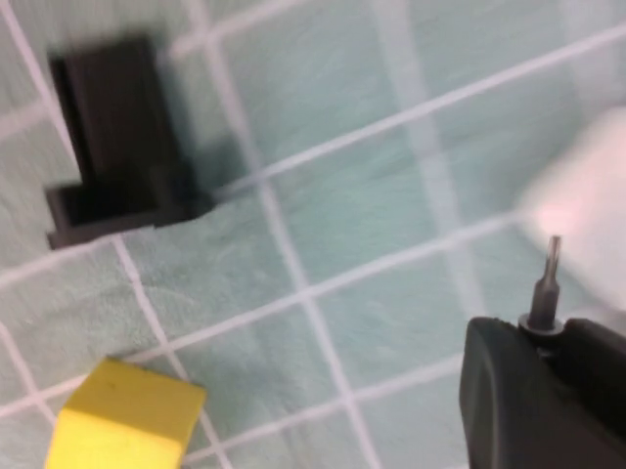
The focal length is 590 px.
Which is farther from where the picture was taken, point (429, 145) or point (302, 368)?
point (302, 368)

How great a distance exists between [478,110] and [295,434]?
12.2 cm

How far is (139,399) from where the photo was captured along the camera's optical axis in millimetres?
181

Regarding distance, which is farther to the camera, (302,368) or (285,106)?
(302,368)

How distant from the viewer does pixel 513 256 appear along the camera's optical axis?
183 millimetres

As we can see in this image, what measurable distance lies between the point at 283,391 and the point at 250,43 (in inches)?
4.41

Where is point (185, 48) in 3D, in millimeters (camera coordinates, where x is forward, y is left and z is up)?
(167, 35, 56)

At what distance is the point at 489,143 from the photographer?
172 mm

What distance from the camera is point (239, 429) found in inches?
8.15

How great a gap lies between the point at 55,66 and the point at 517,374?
0.463 feet

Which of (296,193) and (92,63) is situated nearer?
(92,63)

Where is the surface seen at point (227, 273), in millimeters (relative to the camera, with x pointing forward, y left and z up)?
(188, 26, -8)

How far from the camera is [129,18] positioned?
0.539ft

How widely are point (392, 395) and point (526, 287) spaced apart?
5.6cm

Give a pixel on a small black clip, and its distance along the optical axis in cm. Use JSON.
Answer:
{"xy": [118, 137], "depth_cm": 16.1}

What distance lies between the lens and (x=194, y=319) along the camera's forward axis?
0.635 ft

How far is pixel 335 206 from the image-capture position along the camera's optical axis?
0.591 ft

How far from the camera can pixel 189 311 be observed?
0.632 ft
